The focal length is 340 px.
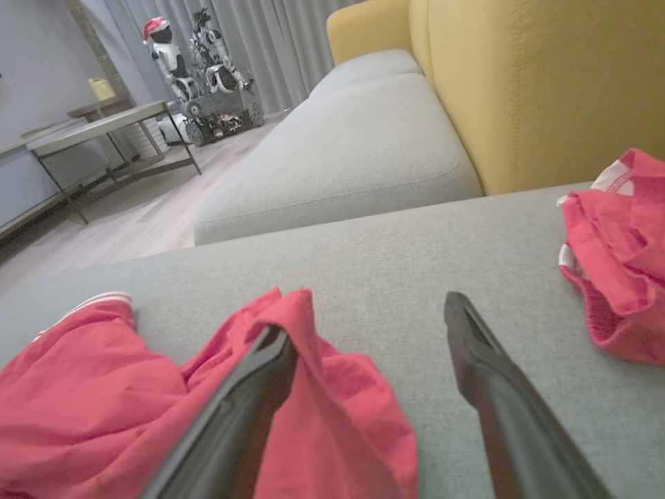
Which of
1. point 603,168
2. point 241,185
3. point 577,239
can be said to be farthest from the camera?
point 241,185

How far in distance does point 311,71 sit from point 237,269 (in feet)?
11.898

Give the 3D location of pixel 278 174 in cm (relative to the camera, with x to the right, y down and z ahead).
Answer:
(-10.6, -14.8, 70.7)

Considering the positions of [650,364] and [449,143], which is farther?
[449,143]

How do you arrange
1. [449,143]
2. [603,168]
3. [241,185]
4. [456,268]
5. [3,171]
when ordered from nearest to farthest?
1. [456,268]
2. [603,168]
3. [449,143]
4. [241,185]
5. [3,171]

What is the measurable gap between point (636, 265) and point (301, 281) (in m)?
0.251

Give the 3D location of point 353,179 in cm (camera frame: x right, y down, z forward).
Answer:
(3.8, -12.3, 61.6)

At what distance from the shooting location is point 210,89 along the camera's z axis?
10.909 ft

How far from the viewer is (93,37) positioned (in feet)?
10.079

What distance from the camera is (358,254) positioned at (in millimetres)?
341

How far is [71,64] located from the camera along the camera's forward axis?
3038mm

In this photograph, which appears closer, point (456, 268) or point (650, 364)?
point (650, 364)

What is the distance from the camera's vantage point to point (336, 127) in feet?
2.871

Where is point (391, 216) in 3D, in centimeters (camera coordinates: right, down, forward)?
(7.1, -4.0, 41.3)

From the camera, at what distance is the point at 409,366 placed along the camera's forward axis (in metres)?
0.210

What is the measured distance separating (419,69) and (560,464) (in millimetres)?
1829

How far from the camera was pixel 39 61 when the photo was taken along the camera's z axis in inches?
108.99

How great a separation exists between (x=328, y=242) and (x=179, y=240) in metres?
1.341

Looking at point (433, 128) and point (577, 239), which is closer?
point (577, 239)

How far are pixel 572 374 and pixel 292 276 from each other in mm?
243

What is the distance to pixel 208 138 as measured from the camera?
327.1cm

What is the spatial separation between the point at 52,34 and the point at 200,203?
7.517 ft

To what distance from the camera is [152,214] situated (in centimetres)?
197.7
